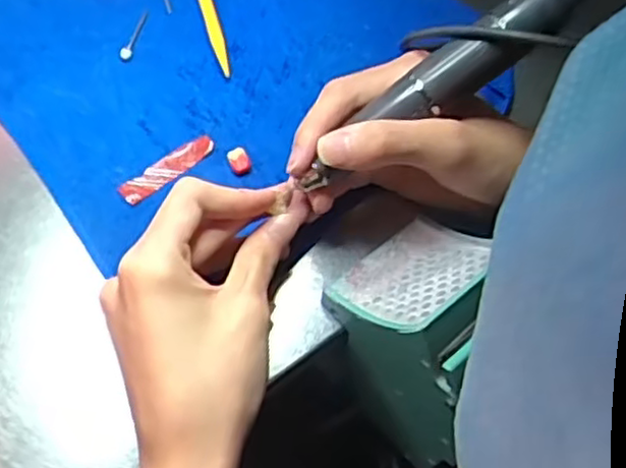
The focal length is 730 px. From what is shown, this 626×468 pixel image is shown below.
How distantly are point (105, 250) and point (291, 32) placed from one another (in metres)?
0.19

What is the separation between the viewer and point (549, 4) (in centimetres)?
33.0

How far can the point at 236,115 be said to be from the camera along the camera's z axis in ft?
1.45

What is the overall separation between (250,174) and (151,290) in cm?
13.3

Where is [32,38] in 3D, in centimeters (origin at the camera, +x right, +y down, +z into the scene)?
(-17.8, -12.4, 46.0)

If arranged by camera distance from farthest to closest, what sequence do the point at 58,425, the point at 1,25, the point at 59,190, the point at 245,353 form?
the point at 1,25
the point at 59,190
the point at 58,425
the point at 245,353

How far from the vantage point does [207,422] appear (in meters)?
0.29

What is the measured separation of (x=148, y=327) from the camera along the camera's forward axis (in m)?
0.30

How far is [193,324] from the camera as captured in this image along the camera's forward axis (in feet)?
1.02

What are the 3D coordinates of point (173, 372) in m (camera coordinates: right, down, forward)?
(-0.056, 0.056, 0.296)

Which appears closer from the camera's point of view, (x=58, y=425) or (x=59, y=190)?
(x=58, y=425)

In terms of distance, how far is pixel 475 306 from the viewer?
31.9cm

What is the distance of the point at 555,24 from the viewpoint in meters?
0.33

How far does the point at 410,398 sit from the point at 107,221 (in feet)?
0.62

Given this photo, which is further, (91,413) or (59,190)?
(59,190)

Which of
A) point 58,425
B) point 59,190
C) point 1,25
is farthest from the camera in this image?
point 1,25

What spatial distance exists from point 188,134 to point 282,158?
58mm

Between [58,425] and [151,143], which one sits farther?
[151,143]

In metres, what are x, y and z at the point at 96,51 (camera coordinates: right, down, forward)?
(-0.137, -0.115, 0.460)

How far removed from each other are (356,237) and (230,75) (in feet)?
0.44

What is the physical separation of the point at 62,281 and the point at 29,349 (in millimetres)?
40

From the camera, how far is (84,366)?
371mm

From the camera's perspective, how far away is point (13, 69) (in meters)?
0.45
